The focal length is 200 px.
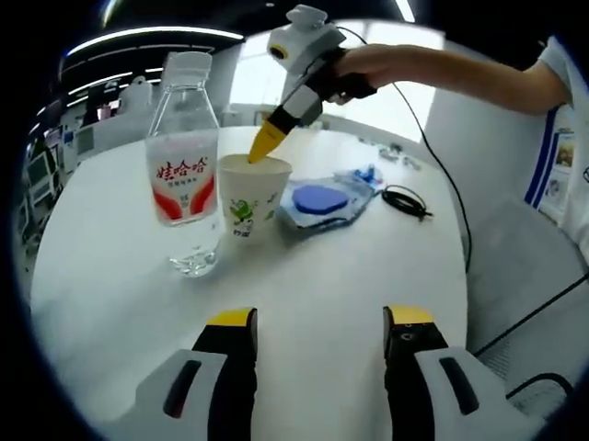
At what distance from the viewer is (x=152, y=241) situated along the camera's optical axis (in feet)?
0.54

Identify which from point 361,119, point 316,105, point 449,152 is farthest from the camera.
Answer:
point 361,119

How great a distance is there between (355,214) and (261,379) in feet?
0.86

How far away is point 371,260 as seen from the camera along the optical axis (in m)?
0.22

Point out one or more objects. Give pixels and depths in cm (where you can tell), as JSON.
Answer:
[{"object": "round white table", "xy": [304, 276], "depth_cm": 18.1}, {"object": "white paper cup", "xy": [250, 197], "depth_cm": 16.0}, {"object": "clear water bottle", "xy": [184, 175]}, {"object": "coiled black cable", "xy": [403, 200]}]

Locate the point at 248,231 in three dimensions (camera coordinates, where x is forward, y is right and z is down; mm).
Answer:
(183, -64, 5)

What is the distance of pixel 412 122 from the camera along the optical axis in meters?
1.92

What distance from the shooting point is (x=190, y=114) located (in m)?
0.09

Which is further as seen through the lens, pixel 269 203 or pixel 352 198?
pixel 352 198

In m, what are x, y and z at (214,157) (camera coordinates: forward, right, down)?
(0.116, -0.068, -0.047)

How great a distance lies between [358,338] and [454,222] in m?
0.43

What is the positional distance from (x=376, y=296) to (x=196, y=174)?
184mm

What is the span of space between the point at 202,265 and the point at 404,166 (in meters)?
1.01

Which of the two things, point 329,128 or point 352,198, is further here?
point 329,128

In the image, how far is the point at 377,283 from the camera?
190 mm

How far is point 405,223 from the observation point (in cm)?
32.6

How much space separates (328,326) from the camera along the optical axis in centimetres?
13.9

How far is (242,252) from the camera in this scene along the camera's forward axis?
18.9 centimetres
